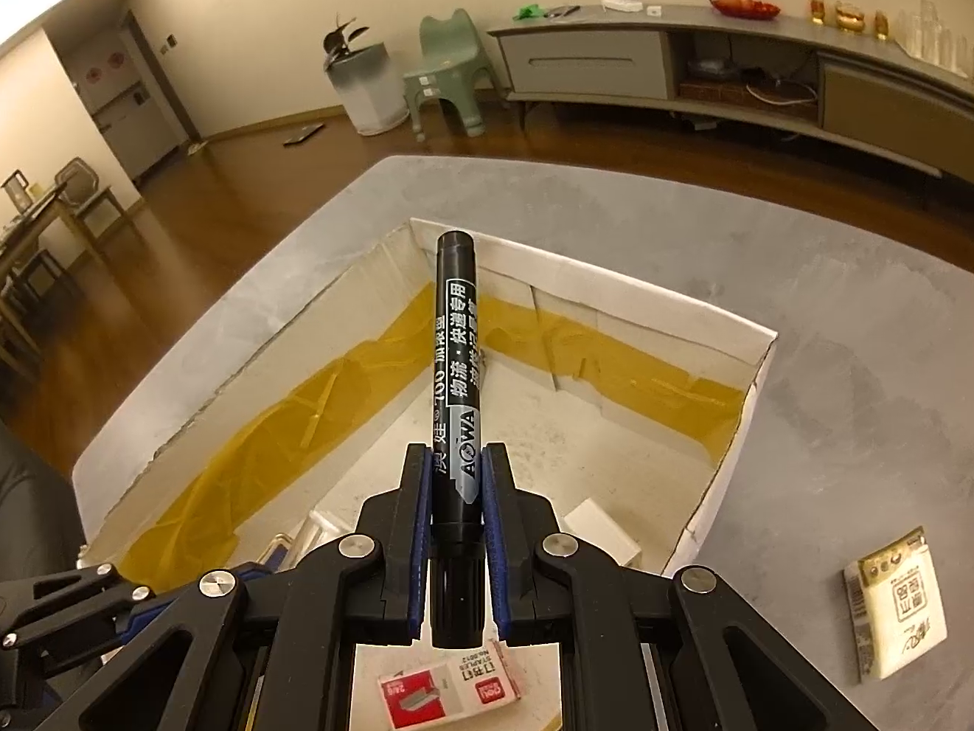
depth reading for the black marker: 4.2 in
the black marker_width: 0.5 in
